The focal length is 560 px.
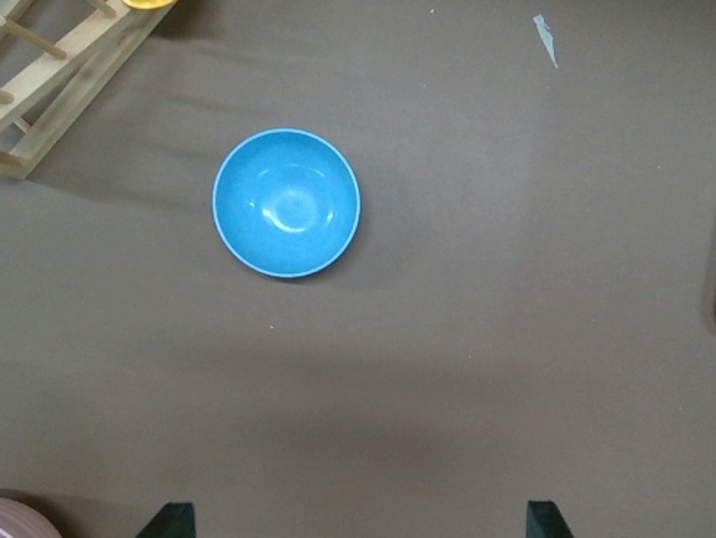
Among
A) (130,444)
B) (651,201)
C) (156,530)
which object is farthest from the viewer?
(130,444)

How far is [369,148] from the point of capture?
571 mm

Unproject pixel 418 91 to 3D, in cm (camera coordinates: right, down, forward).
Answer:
(6.1, -17.6, 56.6)

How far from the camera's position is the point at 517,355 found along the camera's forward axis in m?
0.574

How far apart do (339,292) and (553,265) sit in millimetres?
223

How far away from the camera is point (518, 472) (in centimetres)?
58.0

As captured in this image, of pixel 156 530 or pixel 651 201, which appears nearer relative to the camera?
pixel 156 530

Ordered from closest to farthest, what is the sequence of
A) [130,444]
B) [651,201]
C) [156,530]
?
[156,530], [651,201], [130,444]

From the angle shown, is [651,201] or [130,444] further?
[130,444]

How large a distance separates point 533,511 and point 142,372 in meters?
0.535

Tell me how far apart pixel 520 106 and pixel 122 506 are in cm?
59.2

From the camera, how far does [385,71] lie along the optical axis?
56.7 cm

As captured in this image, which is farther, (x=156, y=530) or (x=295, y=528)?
(x=295, y=528)

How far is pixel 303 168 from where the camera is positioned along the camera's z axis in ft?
1.817

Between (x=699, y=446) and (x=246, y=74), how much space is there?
613mm

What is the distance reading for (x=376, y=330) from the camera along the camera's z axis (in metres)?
0.580

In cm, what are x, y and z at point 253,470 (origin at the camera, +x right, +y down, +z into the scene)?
(-11.0, 21.5, 59.3)

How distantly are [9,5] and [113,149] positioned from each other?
0.159 meters

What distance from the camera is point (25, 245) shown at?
59.3 cm

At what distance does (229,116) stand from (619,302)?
442 millimetres

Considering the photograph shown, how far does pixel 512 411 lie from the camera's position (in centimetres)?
57.7

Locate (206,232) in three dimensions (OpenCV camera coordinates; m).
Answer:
(-0.153, -0.037, 0.583)

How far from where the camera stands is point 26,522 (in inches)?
21.47
